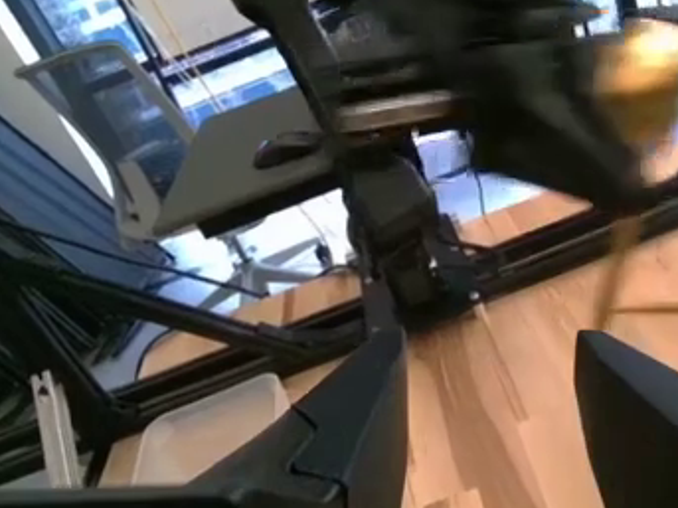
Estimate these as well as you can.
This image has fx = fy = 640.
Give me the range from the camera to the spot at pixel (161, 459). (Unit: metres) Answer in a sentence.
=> The camera is separated from the spot at pixel (161, 459) by 0.593 m.
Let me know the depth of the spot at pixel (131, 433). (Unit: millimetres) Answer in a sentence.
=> Relative to the camera, the spot at pixel (131, 433) sits at a depth of 728 mm.
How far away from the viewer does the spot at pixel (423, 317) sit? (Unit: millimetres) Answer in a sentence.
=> The z-distance from the camera to the spot at pixel (423, 317) is 665 mm.
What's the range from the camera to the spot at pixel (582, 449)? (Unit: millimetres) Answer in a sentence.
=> The range from the camera to the spot at pixel (582, 449) is 461 mm.
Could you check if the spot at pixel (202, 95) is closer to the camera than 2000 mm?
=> no
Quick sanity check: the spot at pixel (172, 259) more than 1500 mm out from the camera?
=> yes
